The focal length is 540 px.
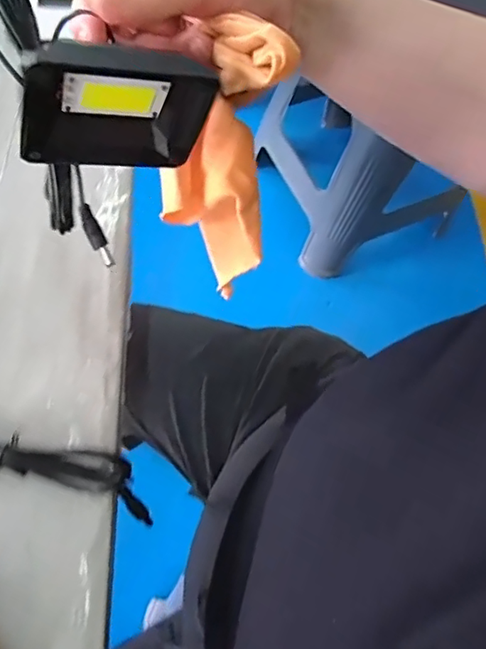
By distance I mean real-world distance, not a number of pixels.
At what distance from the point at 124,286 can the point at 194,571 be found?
20.7 cm

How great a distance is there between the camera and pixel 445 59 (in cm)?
29.0

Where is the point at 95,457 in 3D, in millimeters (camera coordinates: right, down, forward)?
(-85, 75, 313)

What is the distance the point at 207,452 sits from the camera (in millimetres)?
502

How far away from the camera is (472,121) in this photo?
1.003ft

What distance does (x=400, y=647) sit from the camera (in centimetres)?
20.2

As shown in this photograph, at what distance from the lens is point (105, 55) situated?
7.37 inches

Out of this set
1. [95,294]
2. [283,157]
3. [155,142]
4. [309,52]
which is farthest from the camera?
[283,157]

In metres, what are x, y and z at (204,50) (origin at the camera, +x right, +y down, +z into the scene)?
(-0.018, -0.130, 0.240)

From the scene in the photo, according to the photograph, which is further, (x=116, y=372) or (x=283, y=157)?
(x=283, y=157)

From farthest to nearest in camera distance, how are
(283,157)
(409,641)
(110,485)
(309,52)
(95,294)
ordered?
(283,157) → (95,294) → (110,485) → (309,52) → (409,641)

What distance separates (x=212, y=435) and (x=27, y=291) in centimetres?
23.0

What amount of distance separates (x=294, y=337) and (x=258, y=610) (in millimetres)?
288

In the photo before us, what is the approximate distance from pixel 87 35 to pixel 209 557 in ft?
1.12

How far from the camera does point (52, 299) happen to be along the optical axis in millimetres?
347

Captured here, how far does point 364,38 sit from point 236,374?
313 mm

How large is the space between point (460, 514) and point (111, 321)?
22.7 cm

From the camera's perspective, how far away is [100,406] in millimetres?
325

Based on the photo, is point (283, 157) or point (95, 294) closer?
point (95, 294)

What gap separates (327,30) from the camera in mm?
267

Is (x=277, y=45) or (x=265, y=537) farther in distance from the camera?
(x=265, y=537)

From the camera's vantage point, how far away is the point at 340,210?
3.713 feet

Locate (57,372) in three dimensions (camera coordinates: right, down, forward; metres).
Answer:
(-0.115, 0.029, 0.329)
